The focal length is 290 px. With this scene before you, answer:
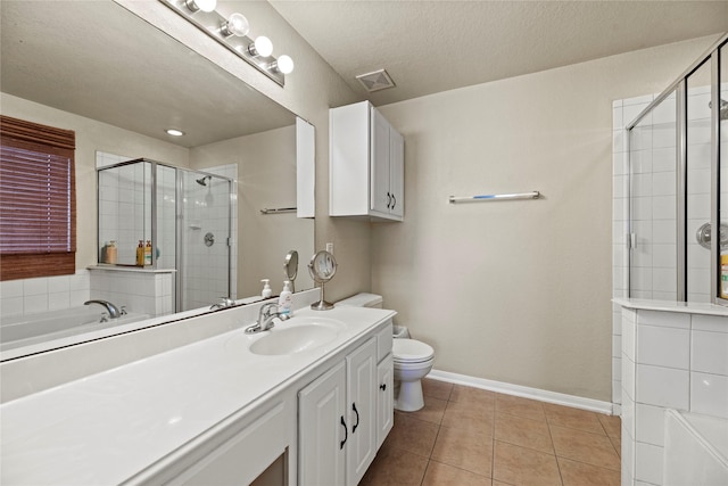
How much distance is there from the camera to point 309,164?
71.9 inches

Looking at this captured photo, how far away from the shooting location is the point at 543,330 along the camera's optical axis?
2.13 m

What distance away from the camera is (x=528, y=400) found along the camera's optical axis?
2.13 meters

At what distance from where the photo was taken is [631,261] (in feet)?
6.31

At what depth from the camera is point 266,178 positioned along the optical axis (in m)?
1.52

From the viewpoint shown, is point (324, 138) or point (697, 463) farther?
point (324, 138)

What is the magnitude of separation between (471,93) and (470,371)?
7.27 ft

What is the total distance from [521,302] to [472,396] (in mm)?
793

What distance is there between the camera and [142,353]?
96cm

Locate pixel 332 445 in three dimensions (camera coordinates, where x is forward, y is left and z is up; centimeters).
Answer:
(104, 11, -72)

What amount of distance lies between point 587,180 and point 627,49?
846 millimetres

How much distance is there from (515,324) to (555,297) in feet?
1.12

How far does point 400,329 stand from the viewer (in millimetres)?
2439

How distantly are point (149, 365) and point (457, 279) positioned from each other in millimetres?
2050

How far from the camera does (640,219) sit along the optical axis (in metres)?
1.88

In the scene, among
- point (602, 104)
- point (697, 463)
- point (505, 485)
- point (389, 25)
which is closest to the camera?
point (697, 463)

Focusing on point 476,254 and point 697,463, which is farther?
point 476,254

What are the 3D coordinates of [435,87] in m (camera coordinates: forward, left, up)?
(2.34, -0.57, 1.25)

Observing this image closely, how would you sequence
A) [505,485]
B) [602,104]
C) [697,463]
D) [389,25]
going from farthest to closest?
1. [602,104]
2. [389,25]
3. [505,485]
4. [697,463]

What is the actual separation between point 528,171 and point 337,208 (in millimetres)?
1438

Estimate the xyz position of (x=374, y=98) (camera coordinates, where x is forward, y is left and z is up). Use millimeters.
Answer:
(2545, -94, 1257)

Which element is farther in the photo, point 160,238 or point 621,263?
point 621,263

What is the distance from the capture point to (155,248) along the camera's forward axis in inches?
40.7
